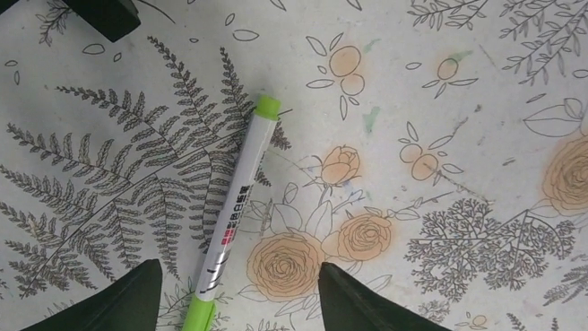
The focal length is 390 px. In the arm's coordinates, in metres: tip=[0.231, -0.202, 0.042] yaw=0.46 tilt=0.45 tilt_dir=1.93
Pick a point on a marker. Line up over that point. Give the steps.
Marker: at (202, 309)
Going straight down, the gripper lands at: (239, 234)
Gap right in the image ≈ -0.018 m
Gap up in the image ≈ -0.041 m
Image right, in the arm's axes = (cos(yaw), sin(yaw)) = (cos(0.46), sin(0.46)) = (0.896, 0.444)
Image up, in the arm's axes = (-sin(yaw), cos(yaw)) = (-0.444, 0.896)
Move = gap right · image right + gap up · image up = -0.018 · (0.896, 0.444) + (-0.041) · (-0.444, 0.896) = (0.002, -0.045) m
Goal = tip + move = (0.231, -0.202) + (0.002, -0.045) = (0.233, -0.247) m
Length of the move = √(0.002² + (-0.045)²) = 0.045 m
Lined up before moving (within 0.02 m)? 0.045 ≥ 0.02, so no
